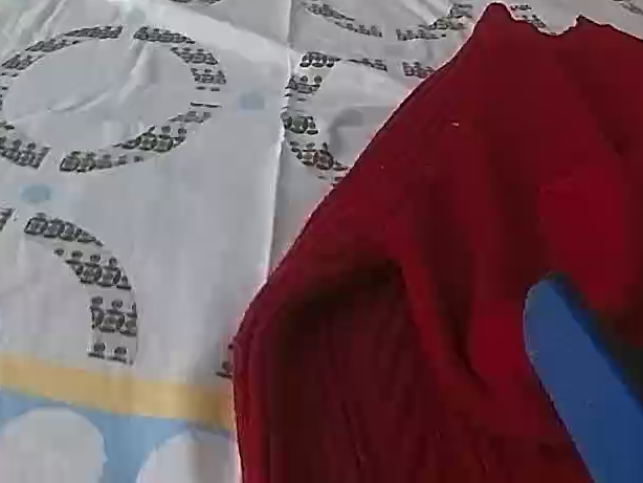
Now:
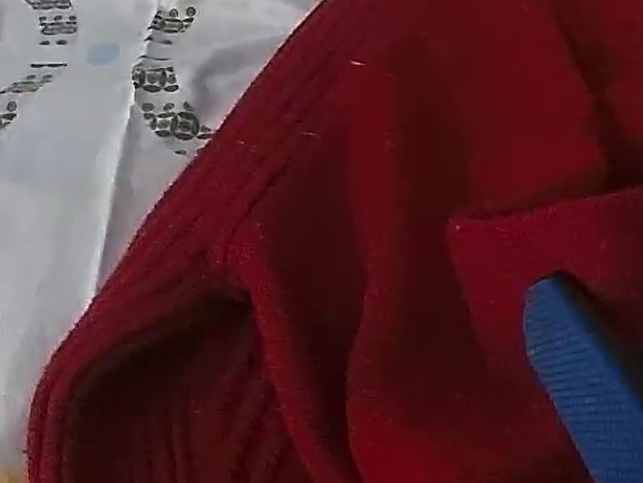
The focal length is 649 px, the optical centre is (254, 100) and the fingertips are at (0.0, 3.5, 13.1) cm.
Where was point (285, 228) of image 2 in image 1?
[419, 225]
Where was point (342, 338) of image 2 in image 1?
[460, 298]
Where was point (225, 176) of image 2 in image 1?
[370, 189]
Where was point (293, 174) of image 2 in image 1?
[421, 191]
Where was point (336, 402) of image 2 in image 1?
[461, 343]
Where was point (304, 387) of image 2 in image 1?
[438, 325]
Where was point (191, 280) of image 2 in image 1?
[353, 254]
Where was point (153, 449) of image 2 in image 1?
[327, 368]
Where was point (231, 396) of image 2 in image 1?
[379, 338]
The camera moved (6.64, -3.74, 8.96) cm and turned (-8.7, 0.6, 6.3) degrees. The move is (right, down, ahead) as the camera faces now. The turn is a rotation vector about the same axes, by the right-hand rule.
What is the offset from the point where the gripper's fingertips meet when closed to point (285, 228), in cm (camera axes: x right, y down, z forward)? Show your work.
Match in image 1: (419, 225)
Lens distortion: small
Corrected for the turn = (419, 225) rotated by (8.7, -0.6, -6.3) degrees = (416, 107)
Shift in x = 416 − 285 = 131 px
Pixels from centre = 416 − 254 = 162 px
Depth = (focal length × move right − pixels from centre × move ahead) ÷ shift = (649 × 6.64 − 162 × 8.96) ÷ 131 = (4309.36 − 1451.52) ÷ 131 = 2857.84 ÷ 131 = 21.8 cm
Right of the camera = (x − centre x) × depth ÷ focal length = (285 − 254) × 21.8 ÷ 649 = 1.0 cm
Down from the camera = (y − centre y) × depth ÷ focal length = (228 − 100) × 21.8 ÷ 649 = 4.3 cm
From the fingertips = (right, down, depth) − fingertips = (1.0, 4.3, 21.8) − (0.0, 3.5, 13.1) = (1.0, 0.8, 8.7) cm
Between the fingers? no
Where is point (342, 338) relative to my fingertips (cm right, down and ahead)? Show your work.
Match in image 1: (460, 298)
Lens distortion: noticeable, but triangulation still works here
Corrected for the turn = (460, 298) rotated by (8.7, -0.6, -6.3) degrees = (461, 172)
Shift in y = 172 − 338 = -166 px
Pixels from centre = 172 − 100 = 72 px
Depth = (focal length × move down − pixels from centre × move ahead) ÷ shift = (649 × (-3.74) − 72 × 8.96) ÷ (-166) = (-2427.26 − 645.12) ÷ (-166) = -3072.38 ÷ (-166) = 18.5 cm
Right of the camera ≈ 2.7 cm
Down from the camera ≈ 7.2 cm
From the fingertips = (right, down, depth) − fingertips = (2.7, 7.2, 18.5) − (0.0, 3.5, 13.1) = (2.7, 3.7, 5.4) cm
Between the fingers? no
